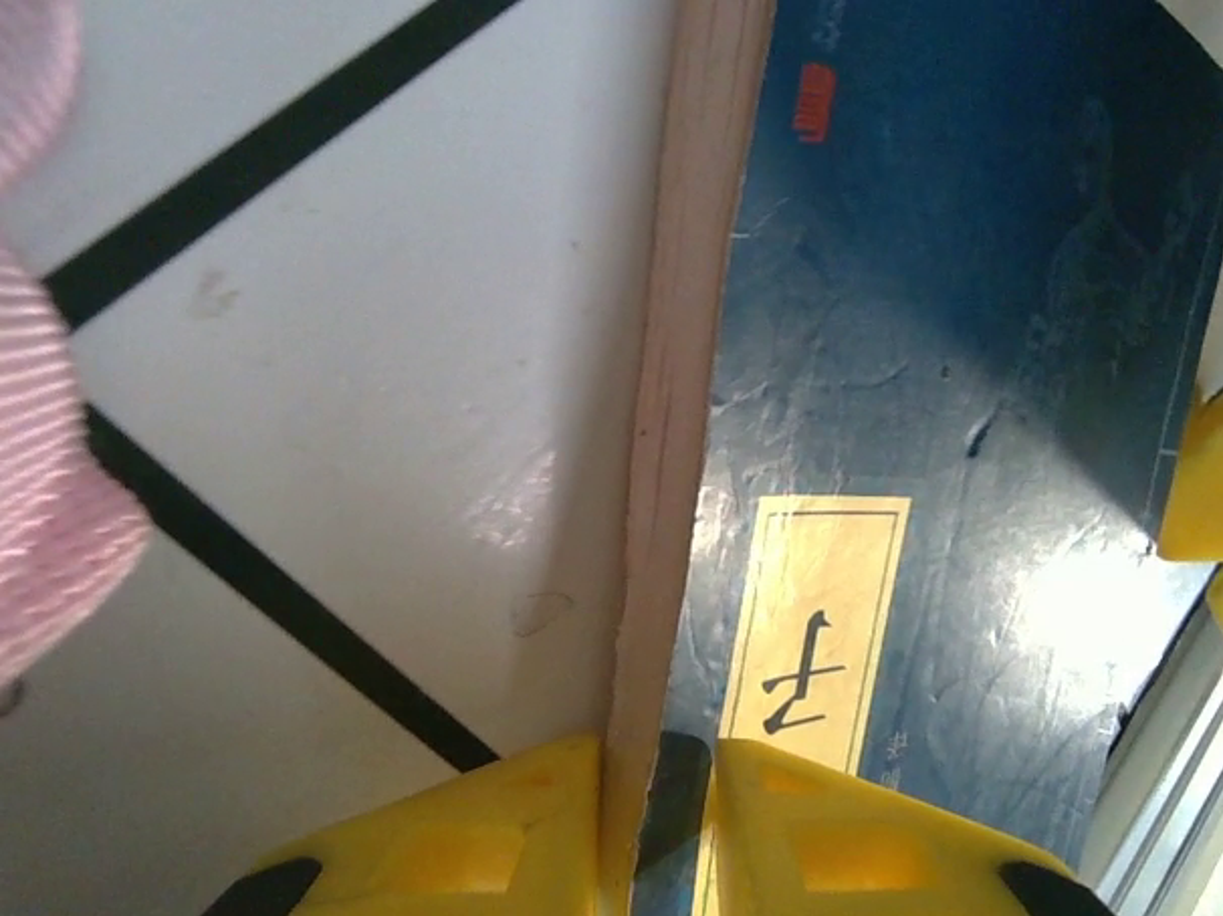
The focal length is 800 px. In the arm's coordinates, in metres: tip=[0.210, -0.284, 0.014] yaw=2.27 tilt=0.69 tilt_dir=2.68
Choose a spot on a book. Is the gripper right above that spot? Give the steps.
Book: pixel (949, 364)
Spot straight below the gripper: (654, 779)
Gap right in the image: about 0.045 m
Gap up in the image: about 0.047 m
Image right, in the arm's axes = (cos(yaw), sin(yaw)) = (cos(2.27), sin(2.27)) = (-0.644, 0.765)
Image up, in the arm's axes = (-sin(yaw), cos(yaw)) = (-0.765, -0.644)
Move = gap right * image right + gap up * image up = 0.045 * (-0.644, 0.765) + 0.047 * (-0.765, -0.644) = (-0.065, 0.004) m
Goal = tip + move = (0.210, -0.284) + (-0.065, 0.004) = (0.145, -0.280) m
Length of the move = sqrt((-0.065)^2 + 0.004^2) = 0.065 m
Lined up (within 0.02 m)? 0.065 >= 0.02, so no
